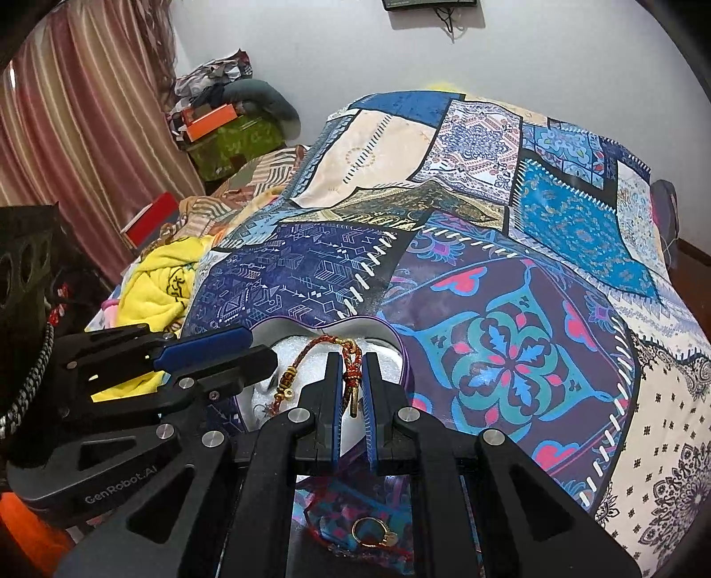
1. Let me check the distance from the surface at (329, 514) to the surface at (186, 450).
10.4 cm
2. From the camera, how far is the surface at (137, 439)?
6.1 cm
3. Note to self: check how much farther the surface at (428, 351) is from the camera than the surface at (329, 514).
4.2 cm
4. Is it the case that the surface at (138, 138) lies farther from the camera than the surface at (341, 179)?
Yes
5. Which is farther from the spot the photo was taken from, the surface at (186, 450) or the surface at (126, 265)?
The surface at (126, 265)
